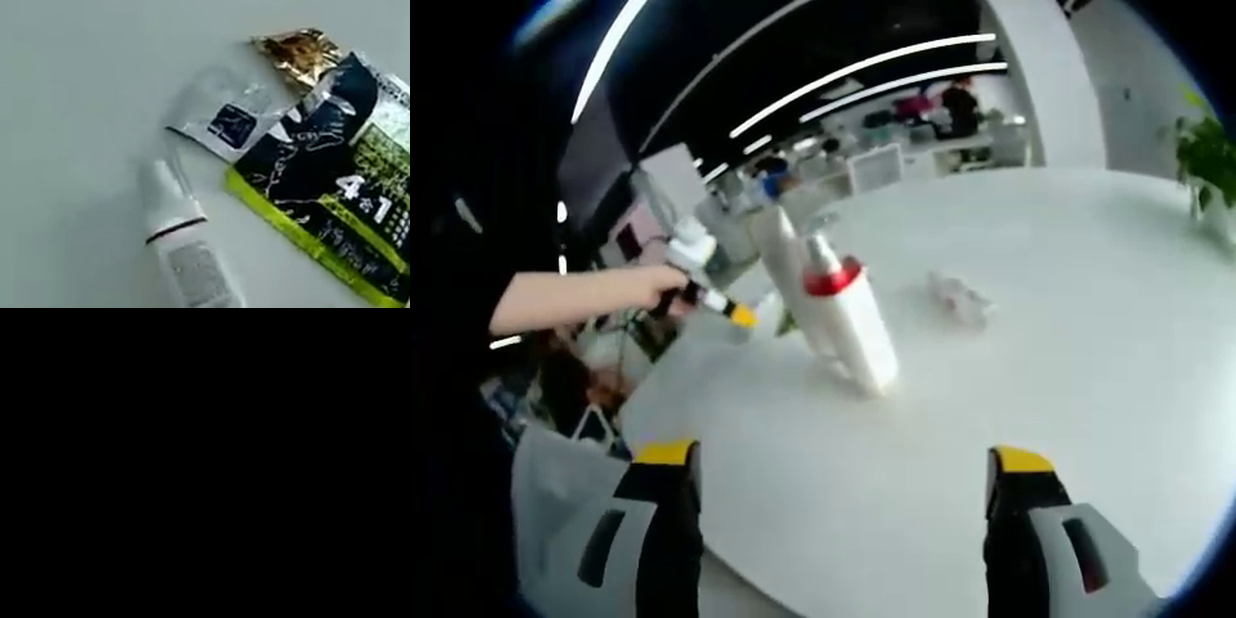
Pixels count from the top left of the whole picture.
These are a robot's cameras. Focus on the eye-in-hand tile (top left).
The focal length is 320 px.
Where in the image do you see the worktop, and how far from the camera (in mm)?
(25, 123), 187 mm

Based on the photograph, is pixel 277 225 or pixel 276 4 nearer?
pixel 277 225

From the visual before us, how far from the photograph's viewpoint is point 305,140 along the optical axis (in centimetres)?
17.7

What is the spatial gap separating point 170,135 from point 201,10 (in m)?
0.126

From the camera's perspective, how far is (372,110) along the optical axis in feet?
0.628

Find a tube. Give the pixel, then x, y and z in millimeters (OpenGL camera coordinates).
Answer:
(205, 291), at (-1, -51, -111)

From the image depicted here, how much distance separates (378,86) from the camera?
0.203m

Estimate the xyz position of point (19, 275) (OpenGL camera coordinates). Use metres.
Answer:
(-0.100, -0.060, -0.139)

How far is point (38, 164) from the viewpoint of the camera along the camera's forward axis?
6.74 inches

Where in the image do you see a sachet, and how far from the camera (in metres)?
(351, 179), 0.164 metres

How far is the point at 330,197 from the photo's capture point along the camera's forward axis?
159 millimetres

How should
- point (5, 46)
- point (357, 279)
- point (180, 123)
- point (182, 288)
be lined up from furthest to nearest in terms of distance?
point (5, 46) > point (180, 123) > point (357, 279) > point (182, 288)

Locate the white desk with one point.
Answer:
(25, 93)

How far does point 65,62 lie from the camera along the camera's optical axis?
21.4cm

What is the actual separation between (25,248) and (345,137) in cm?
19.4

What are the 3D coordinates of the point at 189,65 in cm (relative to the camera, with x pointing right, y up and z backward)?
(-1.1, 5.9, -20.9)

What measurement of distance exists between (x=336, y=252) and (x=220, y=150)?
0.268ft

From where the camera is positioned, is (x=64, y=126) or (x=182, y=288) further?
(x=64, y=126)

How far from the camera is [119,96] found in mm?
196

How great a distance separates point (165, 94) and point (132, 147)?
0.042 m

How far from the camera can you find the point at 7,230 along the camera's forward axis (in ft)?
0.495
